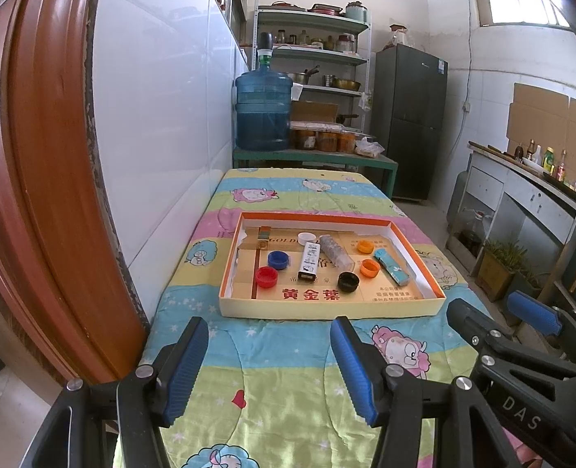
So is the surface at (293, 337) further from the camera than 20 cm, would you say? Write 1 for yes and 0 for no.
1

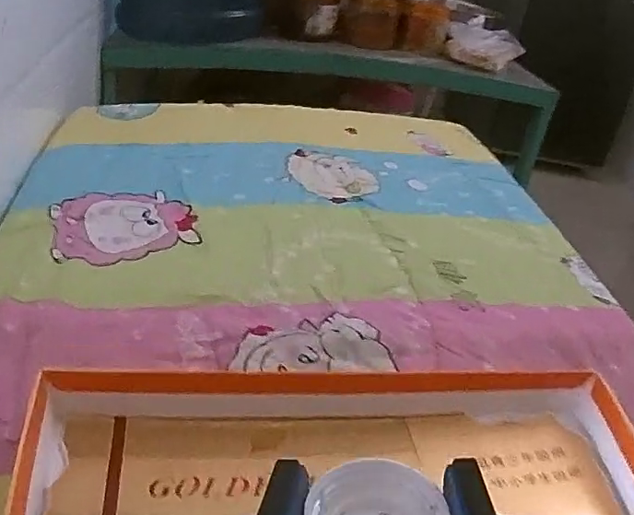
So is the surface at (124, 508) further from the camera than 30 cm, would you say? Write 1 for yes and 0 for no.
0

